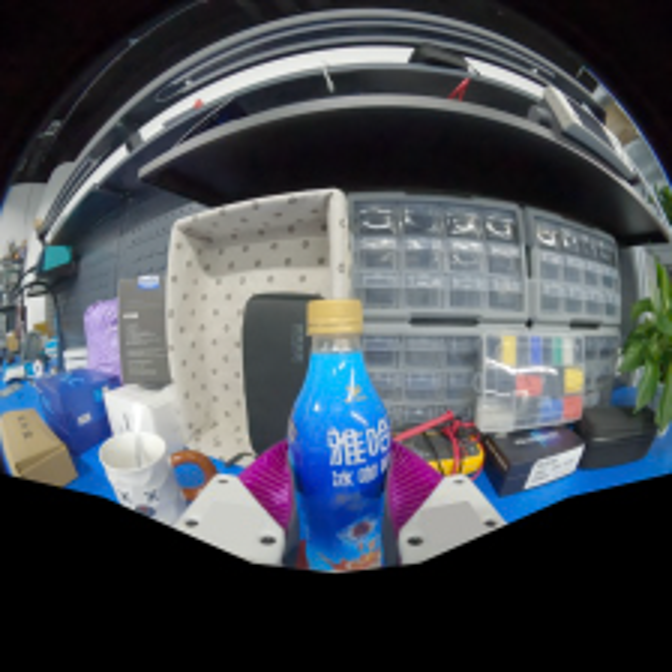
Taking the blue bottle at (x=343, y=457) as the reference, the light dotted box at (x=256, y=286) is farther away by 10.3 inches.
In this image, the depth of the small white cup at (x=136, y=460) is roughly 7.3 inches.
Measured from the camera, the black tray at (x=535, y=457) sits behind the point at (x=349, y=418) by 4.2 inches.
